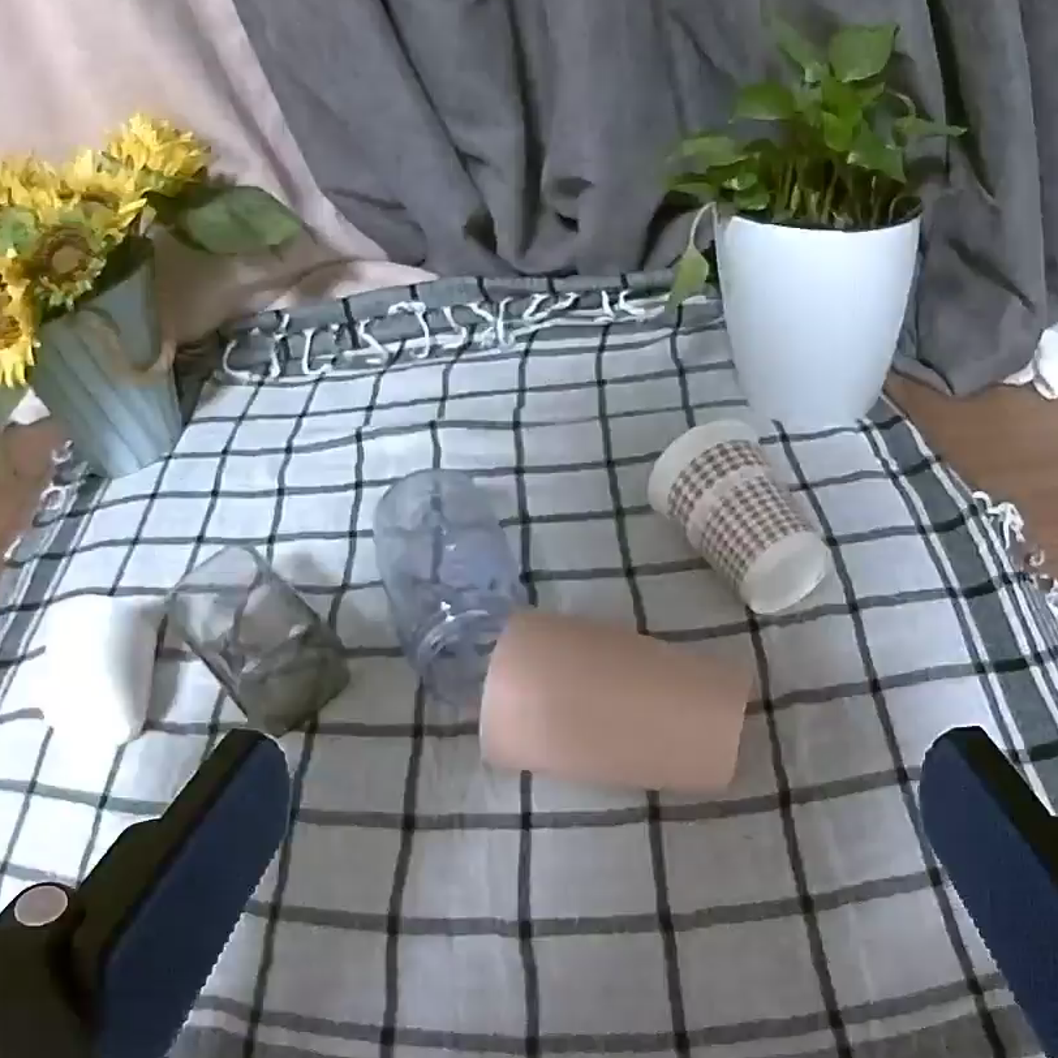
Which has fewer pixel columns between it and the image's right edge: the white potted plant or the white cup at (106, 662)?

The white potted plant

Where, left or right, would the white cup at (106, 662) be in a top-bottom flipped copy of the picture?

Left

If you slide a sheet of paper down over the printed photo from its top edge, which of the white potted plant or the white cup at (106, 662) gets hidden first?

The white potted plant

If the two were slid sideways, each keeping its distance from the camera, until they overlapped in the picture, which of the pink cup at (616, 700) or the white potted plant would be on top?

The pink cup

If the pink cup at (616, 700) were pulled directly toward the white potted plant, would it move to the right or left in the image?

Right

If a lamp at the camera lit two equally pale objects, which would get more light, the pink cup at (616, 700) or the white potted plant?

The pink cup

